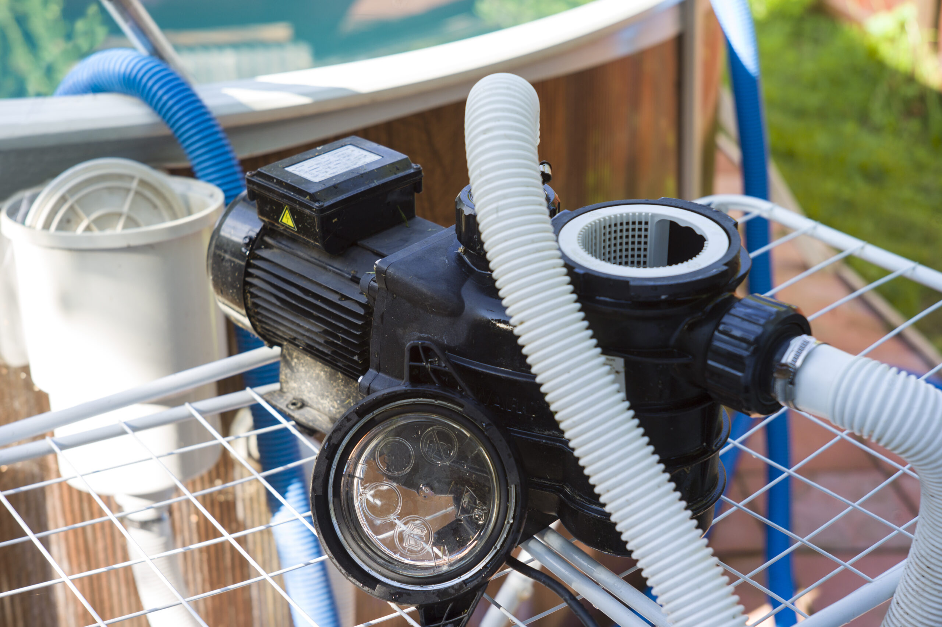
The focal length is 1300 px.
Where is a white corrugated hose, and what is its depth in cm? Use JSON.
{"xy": [581, 360], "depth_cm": 79.6}
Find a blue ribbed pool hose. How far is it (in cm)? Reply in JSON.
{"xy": [167, 106], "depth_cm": 132.0}
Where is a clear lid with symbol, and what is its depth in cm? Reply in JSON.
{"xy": [419, 494], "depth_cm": 89.9}
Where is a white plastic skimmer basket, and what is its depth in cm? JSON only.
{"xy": [641, 240], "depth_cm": 89.7}
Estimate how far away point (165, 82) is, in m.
1.329
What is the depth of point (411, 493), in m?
0.900
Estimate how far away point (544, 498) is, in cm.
90.7
